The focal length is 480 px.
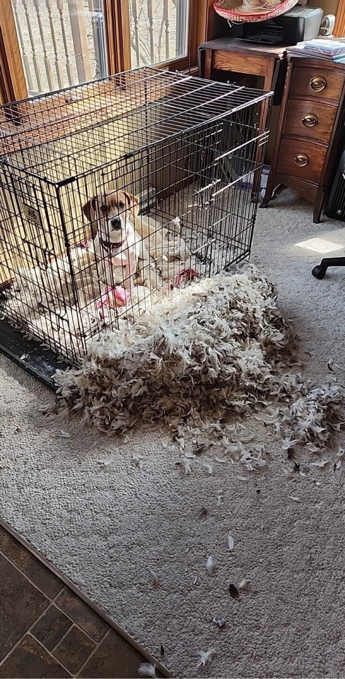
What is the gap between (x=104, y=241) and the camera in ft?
6.32

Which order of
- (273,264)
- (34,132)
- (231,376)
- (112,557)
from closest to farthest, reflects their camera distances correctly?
(112,557) < (231,376) < (34,132) < (273,264)

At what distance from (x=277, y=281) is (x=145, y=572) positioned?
1.47 meters

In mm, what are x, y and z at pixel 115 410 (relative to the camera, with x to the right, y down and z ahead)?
(-188, 234, 1603)

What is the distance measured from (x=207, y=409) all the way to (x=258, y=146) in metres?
1.27

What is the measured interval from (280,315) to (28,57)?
149cm

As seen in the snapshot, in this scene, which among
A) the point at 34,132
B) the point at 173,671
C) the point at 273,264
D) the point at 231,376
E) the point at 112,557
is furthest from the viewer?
the point at 273,264

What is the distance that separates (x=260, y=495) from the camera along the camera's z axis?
1.40 meters

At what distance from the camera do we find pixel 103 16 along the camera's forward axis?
2.18 metres

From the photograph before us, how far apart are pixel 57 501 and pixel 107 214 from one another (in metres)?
1.05

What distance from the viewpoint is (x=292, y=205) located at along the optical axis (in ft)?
9.59

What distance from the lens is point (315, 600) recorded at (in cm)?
117

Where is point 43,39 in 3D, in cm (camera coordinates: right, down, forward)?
(-54, -125, 203)

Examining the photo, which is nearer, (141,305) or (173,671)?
(173,671)

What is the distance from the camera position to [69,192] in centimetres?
216

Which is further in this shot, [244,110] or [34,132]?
[244,110]

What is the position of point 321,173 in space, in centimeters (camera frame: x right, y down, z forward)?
(81, -90, 262)

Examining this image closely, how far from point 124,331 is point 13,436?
534 mm

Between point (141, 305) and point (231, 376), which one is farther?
point (141, 305)

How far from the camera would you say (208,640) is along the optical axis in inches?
43.4

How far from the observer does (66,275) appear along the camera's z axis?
6.73 ft

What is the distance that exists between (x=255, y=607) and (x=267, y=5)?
8.97ft

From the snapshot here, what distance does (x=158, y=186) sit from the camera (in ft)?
9.18
